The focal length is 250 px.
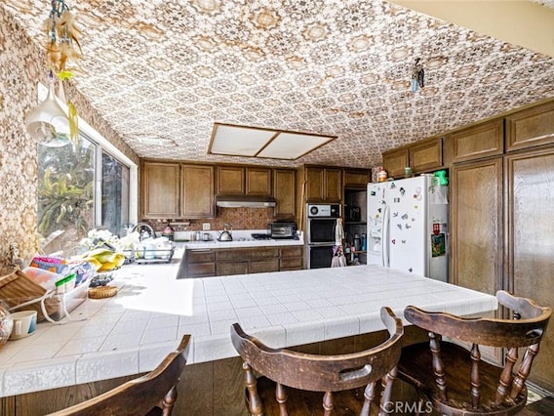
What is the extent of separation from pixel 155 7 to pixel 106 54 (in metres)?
0.50

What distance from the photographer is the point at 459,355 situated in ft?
3.83

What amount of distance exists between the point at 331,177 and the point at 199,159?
219cm

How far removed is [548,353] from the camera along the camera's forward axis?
1.78 m

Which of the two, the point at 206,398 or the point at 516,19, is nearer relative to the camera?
the point at 206,398

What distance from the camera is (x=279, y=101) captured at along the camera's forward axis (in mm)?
1863

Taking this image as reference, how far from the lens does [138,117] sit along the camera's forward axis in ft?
7.35

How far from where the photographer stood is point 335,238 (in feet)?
13.8

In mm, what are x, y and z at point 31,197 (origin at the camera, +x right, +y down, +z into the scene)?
(-1182, -50, 1286)

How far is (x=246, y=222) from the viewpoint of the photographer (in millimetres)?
4576

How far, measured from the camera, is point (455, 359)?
1.14 m

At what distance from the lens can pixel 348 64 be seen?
1.38 m

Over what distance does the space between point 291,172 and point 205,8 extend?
358cm

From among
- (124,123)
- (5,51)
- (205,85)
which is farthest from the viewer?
(124,123)

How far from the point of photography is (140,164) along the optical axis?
388 centimetres

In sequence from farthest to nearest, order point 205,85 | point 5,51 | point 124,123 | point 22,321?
1. point 124,123
2. point 205,85
3. point 5,51
4. point 22,321

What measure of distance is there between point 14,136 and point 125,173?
2636 millimetres

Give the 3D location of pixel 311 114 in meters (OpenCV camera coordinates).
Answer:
(0.29, -0.78, 2.11)

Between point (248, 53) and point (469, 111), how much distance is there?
188 centimetres

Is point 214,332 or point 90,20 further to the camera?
point 90,20

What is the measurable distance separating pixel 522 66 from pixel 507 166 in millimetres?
948

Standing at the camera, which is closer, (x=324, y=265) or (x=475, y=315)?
(x=475, y=315)

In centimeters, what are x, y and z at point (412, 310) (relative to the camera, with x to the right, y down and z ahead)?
(50, 37, 92)
